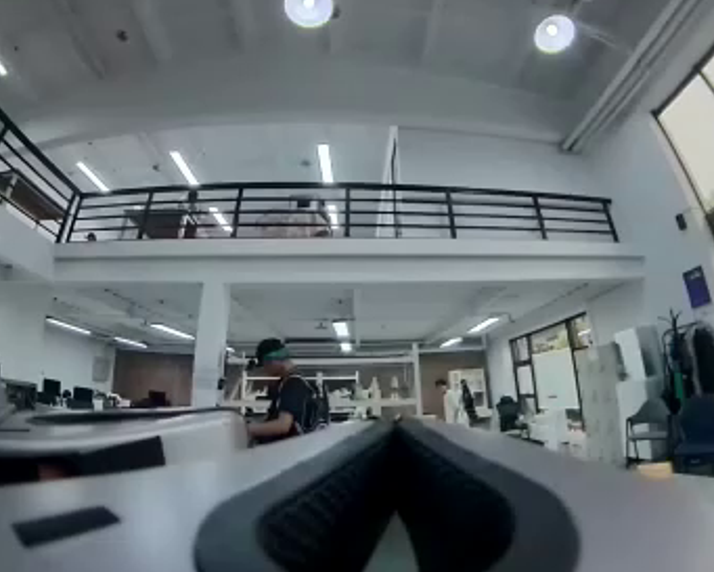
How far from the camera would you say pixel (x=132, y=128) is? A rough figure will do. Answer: 401 cm
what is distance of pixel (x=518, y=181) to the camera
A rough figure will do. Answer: 398 cm
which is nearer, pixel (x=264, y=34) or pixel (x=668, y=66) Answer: pixel (x=668, y=66)
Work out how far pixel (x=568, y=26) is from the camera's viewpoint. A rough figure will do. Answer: 244 cm
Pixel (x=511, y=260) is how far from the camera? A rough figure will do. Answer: 325 cm
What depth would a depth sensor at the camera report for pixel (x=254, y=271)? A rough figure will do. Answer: 323 cm
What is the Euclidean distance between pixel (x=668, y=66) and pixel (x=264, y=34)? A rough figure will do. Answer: 580 cm
